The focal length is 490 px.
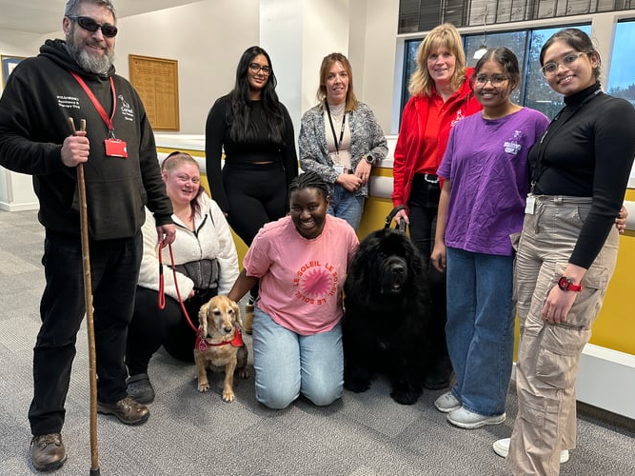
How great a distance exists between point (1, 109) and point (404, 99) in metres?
8.55

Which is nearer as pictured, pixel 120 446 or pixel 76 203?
pixel 76 203

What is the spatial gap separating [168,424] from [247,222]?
114 cm

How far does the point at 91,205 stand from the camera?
1.64 meters

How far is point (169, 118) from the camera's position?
26.8 feet

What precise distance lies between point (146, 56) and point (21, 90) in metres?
6.77

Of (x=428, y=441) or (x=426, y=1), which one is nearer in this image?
(x=428, y=441)

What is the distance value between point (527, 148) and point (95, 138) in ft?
4.99

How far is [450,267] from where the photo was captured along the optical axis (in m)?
2.12

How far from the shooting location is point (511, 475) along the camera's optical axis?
1840mm

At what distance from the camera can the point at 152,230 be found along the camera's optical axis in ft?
7.80

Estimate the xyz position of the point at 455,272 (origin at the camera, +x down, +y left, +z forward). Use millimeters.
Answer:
(149, -593, 2100)

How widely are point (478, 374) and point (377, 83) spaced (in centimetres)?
809

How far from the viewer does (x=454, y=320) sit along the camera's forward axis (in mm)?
2176

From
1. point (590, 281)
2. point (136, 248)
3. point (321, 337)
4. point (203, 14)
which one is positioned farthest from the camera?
point (203, 14)

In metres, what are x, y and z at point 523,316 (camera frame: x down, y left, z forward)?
(0.27, -0.70, 1.66)

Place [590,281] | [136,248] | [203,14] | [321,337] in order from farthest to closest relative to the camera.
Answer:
1. [203,14]
2. [321,337]
3. [136,248]
4. [590,281]

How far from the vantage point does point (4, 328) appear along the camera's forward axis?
304cm

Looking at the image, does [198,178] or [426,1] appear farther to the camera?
[426,1]

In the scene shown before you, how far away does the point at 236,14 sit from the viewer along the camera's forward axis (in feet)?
26.5

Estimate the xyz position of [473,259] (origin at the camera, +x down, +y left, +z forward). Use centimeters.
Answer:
(9, -65, 203)

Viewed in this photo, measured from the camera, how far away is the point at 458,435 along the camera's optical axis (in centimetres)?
209

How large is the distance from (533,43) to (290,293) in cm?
780
